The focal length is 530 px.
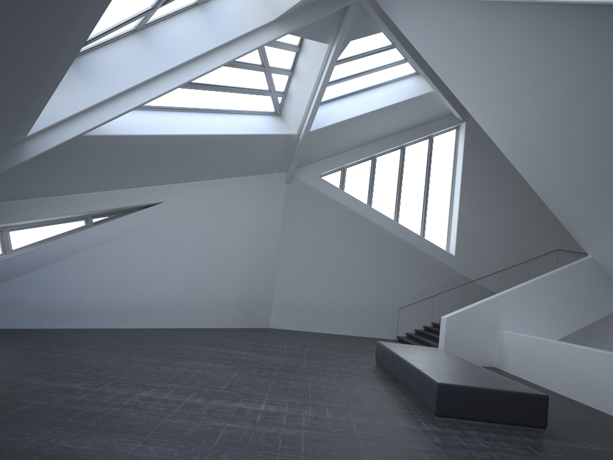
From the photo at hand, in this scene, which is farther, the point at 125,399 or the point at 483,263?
the point at 483,263

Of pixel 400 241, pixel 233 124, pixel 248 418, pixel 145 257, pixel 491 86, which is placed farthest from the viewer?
pixel 400 241

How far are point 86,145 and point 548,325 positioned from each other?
45.9ft

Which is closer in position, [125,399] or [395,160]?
[125,399]

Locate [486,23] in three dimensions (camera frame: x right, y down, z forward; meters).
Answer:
(3.48, -3.98, 10.25)

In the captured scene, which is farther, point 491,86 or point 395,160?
point 395,160

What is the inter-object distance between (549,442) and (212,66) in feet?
33.5

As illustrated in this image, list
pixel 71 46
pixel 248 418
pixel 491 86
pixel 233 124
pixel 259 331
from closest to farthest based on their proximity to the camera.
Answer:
1. pixel 71 46
2. pixel 248 418
3. pixel 491 86
4. pixel 233 124
5. pixel 259 331

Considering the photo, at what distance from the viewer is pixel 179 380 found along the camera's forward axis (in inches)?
319

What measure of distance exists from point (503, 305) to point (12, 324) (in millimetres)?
12855

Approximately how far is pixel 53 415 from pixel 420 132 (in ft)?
63.7

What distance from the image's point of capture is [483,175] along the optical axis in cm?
2313

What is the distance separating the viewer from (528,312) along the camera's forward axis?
1594cm

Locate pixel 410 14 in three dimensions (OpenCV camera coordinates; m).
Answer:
(2.60, -5.35, 13.19)

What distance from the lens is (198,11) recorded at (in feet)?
39.9

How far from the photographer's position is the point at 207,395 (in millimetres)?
7323

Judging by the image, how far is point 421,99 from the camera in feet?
68.0

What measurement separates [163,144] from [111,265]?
3.47m

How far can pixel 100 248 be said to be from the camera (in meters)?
13.6

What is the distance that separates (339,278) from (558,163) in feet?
32.6

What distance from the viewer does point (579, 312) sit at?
16.8 m

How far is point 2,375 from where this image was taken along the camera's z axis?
278 inches

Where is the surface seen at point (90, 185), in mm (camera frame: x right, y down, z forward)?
(-5453, -1127, 13413)
